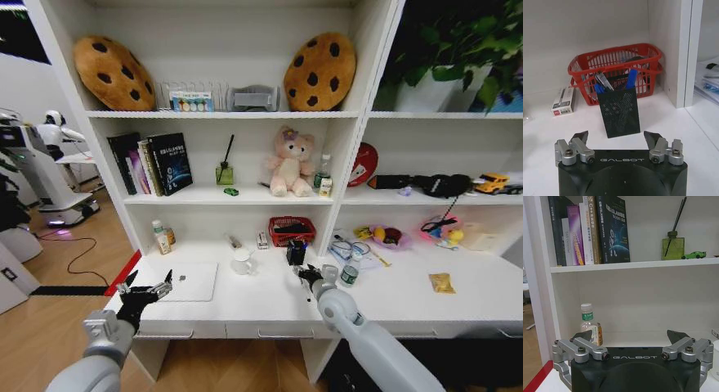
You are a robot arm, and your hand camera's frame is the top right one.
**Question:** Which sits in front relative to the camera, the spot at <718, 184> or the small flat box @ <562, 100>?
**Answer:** the spot at <718, 184>

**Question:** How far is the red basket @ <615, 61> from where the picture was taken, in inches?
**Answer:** 20.6 in

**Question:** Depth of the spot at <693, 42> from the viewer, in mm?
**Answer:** 305 mm

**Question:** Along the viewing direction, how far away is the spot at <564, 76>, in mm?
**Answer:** 541 mm

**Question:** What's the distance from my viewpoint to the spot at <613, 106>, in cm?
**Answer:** 28.7 cm

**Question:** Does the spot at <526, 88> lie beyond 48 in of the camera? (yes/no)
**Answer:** no

